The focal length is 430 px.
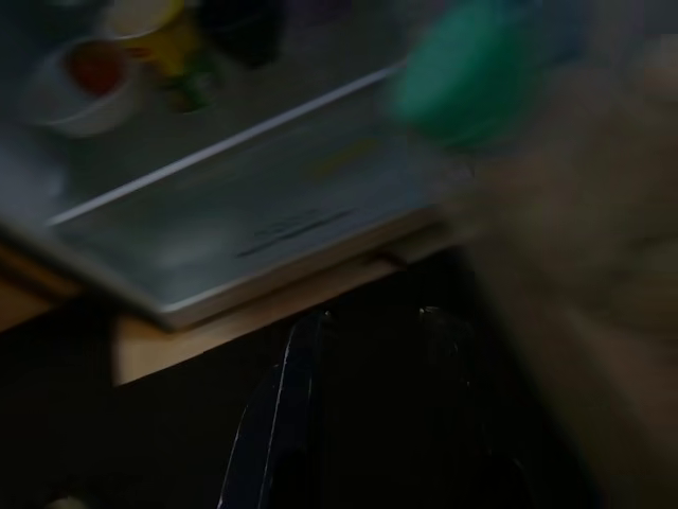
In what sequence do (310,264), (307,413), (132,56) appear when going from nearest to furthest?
(307,413) → (132,56) → (310,264)

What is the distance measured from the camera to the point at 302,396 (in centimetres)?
7.4

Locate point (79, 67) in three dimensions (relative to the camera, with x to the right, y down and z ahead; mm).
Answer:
(-300, -207, 493)

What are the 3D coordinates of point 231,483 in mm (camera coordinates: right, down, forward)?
(-16, 36, 64)

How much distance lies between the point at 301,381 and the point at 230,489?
2.1 centimetres

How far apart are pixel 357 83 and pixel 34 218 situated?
347 mm

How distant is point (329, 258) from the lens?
0.598 metres

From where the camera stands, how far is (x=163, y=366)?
627 millimetres

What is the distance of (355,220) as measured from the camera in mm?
567

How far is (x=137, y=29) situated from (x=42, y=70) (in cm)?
16.5

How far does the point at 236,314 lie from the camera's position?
0.641 metres

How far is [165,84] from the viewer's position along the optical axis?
16.91 inches

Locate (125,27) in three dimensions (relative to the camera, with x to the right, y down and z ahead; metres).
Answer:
(-0.206, -0.211, 0.410)

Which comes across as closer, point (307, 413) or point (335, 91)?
point (307, 413)

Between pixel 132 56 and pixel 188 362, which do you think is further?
pixel 188 362

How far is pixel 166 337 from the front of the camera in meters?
0.651

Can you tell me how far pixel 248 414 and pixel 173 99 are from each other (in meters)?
0.444

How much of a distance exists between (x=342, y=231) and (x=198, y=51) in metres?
0.269

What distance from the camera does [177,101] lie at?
0.449 meters

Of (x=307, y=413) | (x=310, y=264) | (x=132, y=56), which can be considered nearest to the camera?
(x=307, y=413)

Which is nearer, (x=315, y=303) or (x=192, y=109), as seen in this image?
(x=192, y=109)

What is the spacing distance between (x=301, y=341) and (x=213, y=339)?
0.583 m

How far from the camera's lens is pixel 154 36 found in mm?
384
